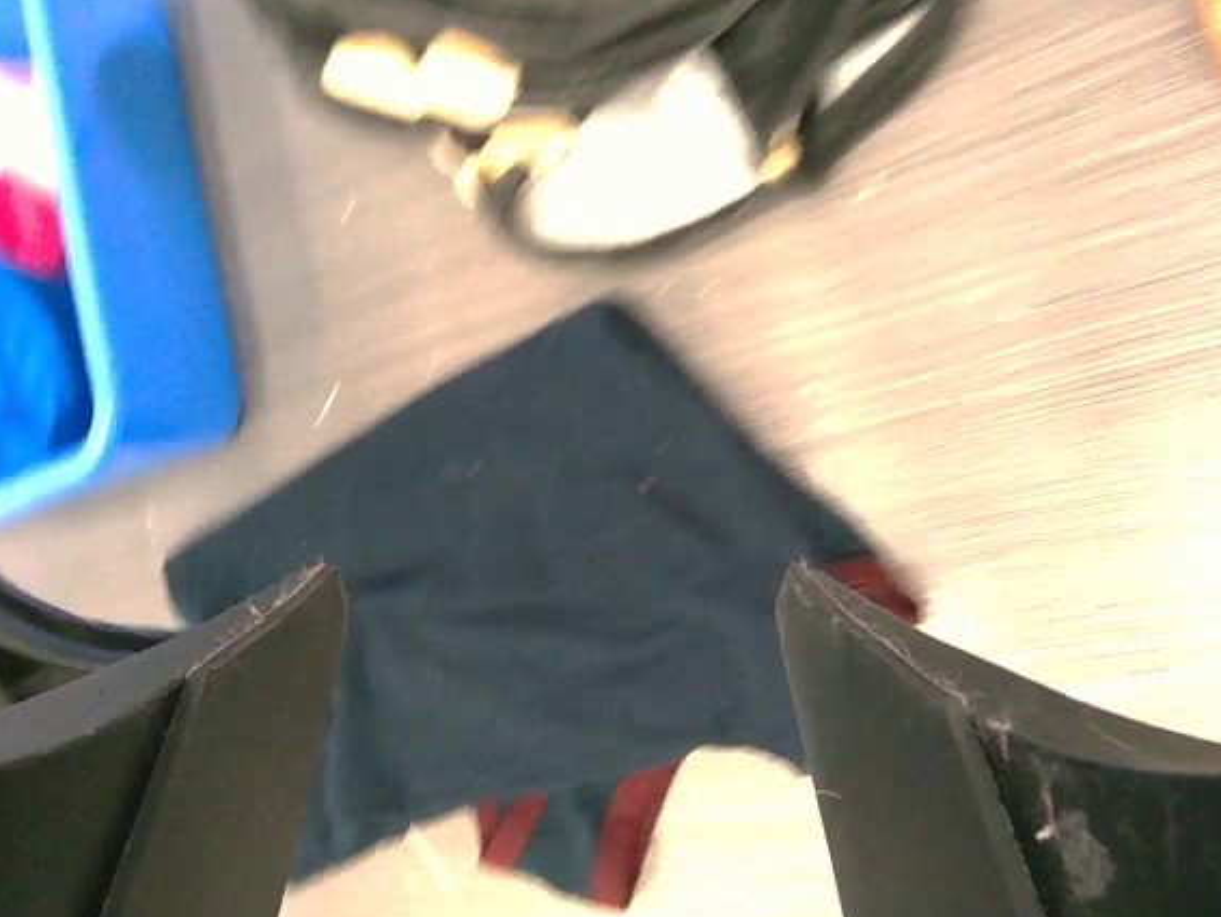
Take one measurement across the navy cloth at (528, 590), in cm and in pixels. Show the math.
Physical span ≈ 23.8 cm
Edges: (440, 388), (610, 776)
Apparent span = √((610 - 440)² + (776 - 388)²) = 424 px
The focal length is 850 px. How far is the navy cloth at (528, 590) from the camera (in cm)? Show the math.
Depth = focal length × physical span / apparent span = 850 × 23.8 / 424 = 47.7 cm
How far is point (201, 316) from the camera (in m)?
0.549
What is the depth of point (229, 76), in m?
0.585
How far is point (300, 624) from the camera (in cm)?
12.8
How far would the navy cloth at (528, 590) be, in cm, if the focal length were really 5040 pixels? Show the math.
Depth = focal length × physical span / apparent span = 5040 × 23.8 / 424 = 282.9 cm
